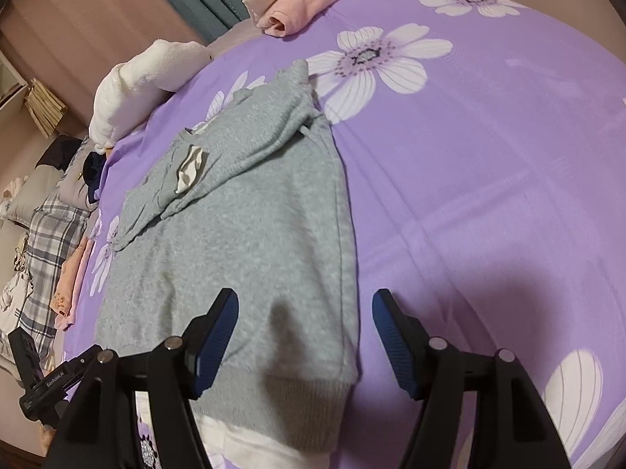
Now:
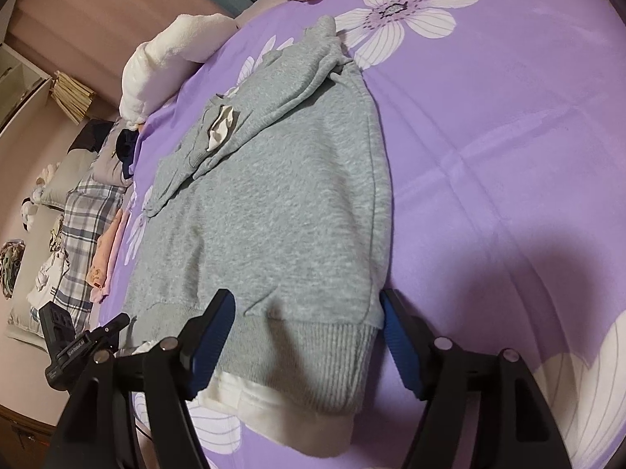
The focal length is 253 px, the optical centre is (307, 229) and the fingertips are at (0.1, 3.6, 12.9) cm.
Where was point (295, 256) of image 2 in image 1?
[267, 314]
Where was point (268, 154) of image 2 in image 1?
[237, 206]
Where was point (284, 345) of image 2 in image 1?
[263, 395]
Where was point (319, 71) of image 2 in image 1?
[290, 124]
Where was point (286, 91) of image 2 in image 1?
[256, 139]
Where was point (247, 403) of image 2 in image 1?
[232, 443]
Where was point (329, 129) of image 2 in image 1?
[297, 188]
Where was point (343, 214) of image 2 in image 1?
[315, 286]
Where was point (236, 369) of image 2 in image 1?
[218, 414]
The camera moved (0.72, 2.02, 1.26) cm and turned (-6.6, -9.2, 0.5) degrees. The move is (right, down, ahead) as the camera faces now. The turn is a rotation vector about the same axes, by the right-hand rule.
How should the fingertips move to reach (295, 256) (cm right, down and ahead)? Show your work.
Match in image 1: (267, 314)
Lens distortion: too large to triangulate
Depth ≈ 14.6 cm
Right of the camera = (x - centre x) · depth / focal length = (295 - 307) · 14.6 / 253 = -0.7 cm
Down from the camera = (y - centre y) · depth / focal length = (256 - 229) · 14.6 / 253 = 1.6 cm
From the fingertips = (right, down, depth) - fingertips = (-0.7, 1.6, 14.6) - (0.1, 3.6, 12.9) = (-0.8, -2.0, 1.7) cm
Is that point where the fingertips would close? no
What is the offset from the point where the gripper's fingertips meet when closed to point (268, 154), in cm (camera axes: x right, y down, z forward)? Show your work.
Match in image 1: (237, 206)
Lens distortion: too large to triangulate
Depth ≈ 22.1 cm
Right of the camera ≈ -3.6 cm
Down from the camera ≈ -6.8 cm
From the fingertips = (right, down, depth) - fingertips = (-3.6, -6.8, 22.1) - (0.1, 3.6, 12.9) = (-3.7, -10.4, 9.2) cm
Is that point where the fingertips would close? no
